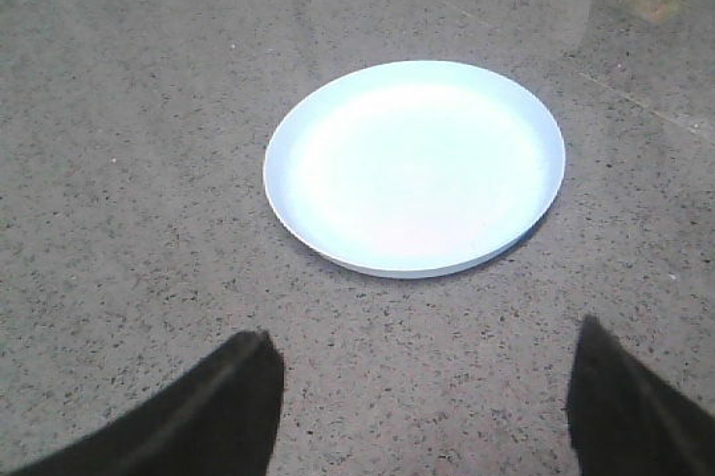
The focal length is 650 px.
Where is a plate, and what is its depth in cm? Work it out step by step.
Location: (411, 169)
Edges: (264, 169), (564, 169)
Size in pixels = 564 − 264 = 300 px
Real size ≈ 18.0 cm
Depth = focal length × real size ÷ size in pixels = 650 × 18.0 ÷ 300 = 39.0 cm
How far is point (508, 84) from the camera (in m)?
0.43
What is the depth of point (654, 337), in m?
0.33
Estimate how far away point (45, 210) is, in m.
0.41
